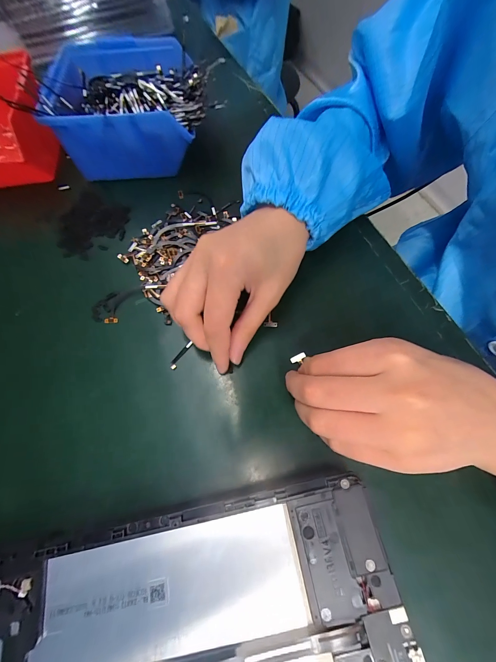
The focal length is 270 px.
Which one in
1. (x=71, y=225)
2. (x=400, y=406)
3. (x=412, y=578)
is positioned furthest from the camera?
(x=71, y=225)

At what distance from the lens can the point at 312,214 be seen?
0.185 m

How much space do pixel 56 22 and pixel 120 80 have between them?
8.72 inches

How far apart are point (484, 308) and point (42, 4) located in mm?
672

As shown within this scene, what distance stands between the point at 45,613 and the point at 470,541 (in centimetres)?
23.3

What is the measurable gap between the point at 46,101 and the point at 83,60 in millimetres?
94

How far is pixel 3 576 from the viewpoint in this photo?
0.137 metres

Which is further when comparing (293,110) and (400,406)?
(293,110)

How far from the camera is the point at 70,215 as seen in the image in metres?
0.266

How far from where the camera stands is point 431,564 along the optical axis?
0.500 ft

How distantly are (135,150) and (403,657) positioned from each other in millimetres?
396

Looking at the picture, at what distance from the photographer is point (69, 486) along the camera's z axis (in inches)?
6.84

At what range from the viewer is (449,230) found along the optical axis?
0.971ft

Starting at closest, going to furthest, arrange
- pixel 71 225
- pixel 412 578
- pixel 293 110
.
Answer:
pixel 412 578
pixel 71 225
pixel 293 110

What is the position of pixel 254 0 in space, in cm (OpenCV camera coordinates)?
(1.4, -66.6, 53.7)

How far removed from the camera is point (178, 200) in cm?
27.2

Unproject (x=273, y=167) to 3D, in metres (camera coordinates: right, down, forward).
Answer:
(0.018, -0.114, 0.186)

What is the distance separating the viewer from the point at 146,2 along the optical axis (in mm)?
384

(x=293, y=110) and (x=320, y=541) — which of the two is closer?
(x=320, y=541)

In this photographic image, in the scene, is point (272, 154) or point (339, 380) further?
point (272, 154)

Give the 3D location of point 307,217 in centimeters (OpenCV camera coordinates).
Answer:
(4.1, -7.8, 18.3)

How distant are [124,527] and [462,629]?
19.0 centimetres

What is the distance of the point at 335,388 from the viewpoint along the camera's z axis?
140 mm
